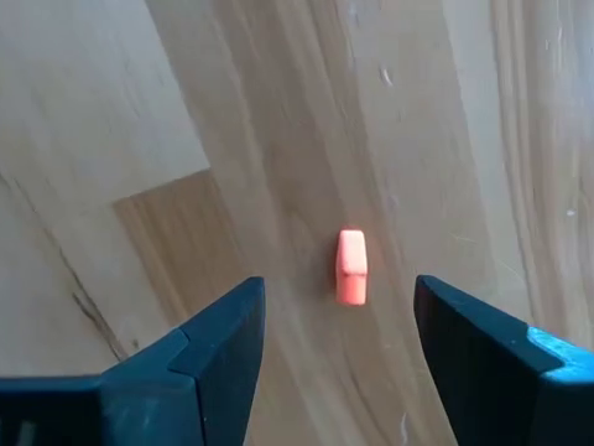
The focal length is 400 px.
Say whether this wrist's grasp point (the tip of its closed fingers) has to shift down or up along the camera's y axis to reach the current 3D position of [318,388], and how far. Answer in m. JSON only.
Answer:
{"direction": "down", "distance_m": 0.044}

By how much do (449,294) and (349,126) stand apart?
6.5 centimetres

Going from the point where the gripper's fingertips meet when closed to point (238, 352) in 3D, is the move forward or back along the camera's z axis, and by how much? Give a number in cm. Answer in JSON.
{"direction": "back", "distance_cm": 3.0}

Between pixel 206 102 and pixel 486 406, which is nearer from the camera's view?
pixel 486 406

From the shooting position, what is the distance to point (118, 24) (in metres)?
0.113

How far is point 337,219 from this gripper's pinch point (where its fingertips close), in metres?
0.035

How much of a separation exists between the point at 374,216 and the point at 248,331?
0.071 m

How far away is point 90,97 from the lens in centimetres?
11.6

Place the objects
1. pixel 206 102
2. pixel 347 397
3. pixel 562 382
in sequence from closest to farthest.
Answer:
pixel 562 382
pixel 206 102
pixel 347 397

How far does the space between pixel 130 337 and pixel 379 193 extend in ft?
0.317

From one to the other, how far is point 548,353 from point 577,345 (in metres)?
0.142

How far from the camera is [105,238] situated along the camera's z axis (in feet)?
0.410

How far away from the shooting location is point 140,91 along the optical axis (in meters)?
0.118

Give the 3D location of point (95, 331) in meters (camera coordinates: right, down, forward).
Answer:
(-0.065, 0.035, 0.131)

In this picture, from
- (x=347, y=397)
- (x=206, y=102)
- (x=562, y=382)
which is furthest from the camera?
(x=347, y=397)

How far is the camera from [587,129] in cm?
14.9

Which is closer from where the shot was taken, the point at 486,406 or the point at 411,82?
the point at 486,406

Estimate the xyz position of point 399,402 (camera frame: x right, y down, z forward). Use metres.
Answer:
(0.041, 0.072, 0.161)

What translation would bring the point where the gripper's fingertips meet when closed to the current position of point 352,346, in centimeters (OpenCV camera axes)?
(0.8, 2.8, 4.2)

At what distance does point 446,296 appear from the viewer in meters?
0.089

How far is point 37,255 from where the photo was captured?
0.122 metres

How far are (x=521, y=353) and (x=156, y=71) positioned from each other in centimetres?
11.4

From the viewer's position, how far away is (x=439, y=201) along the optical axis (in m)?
0.144

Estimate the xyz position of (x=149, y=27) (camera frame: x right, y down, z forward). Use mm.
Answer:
(-42, -55, 114)

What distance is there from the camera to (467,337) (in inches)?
3.02

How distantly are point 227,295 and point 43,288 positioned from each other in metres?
0.070
